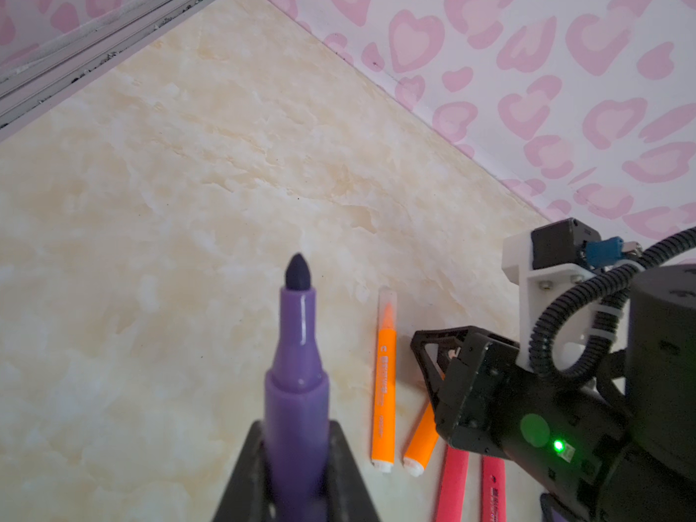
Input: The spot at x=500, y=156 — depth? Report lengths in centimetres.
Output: about 54.8cm
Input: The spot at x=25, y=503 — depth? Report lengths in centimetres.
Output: about 14.3cm
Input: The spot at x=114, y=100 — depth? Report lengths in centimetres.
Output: about 25.0cm
